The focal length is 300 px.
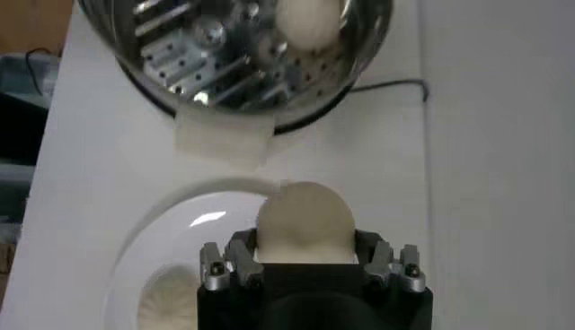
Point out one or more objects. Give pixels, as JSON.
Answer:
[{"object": "steamer", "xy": [181, 66]}]

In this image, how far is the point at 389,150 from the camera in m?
0.544

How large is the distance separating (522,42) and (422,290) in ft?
1.219

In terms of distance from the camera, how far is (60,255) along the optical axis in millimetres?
415

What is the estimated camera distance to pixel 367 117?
552 millimetres

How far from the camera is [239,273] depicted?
149 millimetres

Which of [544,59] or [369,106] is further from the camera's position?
[369,106]

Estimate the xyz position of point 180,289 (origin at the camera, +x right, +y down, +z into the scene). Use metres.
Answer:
(-0.161, 0.179, 0.426)

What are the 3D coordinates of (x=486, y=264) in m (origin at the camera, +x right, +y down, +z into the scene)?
(0.245, 0.124, 0.365)

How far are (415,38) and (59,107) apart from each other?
64.1 cm

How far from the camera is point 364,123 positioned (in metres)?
0.549

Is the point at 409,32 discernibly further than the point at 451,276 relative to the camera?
Yes

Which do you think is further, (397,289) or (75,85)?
(75,85)

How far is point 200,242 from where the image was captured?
0.434 metres

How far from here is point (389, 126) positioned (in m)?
0.553

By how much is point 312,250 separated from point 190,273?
298 mm

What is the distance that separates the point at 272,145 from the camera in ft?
1.654
